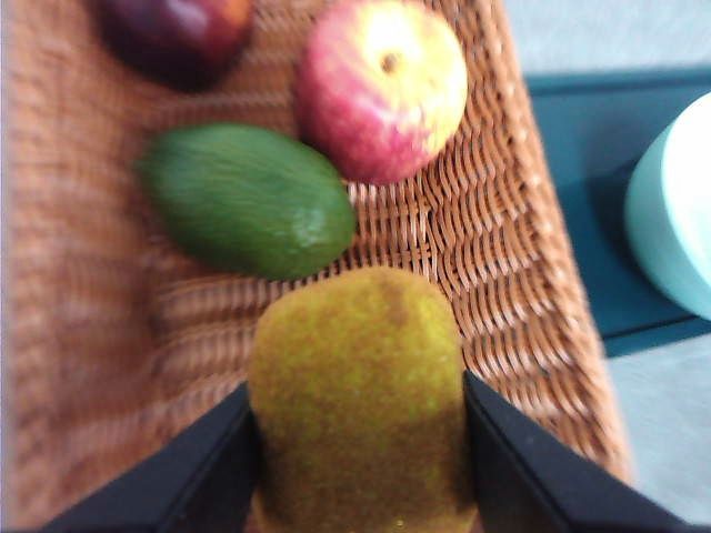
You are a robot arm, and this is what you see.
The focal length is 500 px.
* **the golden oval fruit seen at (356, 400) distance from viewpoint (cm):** 9.3
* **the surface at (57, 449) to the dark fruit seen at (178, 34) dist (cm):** 14.9
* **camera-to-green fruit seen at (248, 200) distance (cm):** 18.1
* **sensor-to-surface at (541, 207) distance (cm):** 19.8
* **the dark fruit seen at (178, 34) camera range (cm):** 19.2
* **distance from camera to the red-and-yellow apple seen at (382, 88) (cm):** 18.3
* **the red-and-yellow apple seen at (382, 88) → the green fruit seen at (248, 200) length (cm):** 6.3
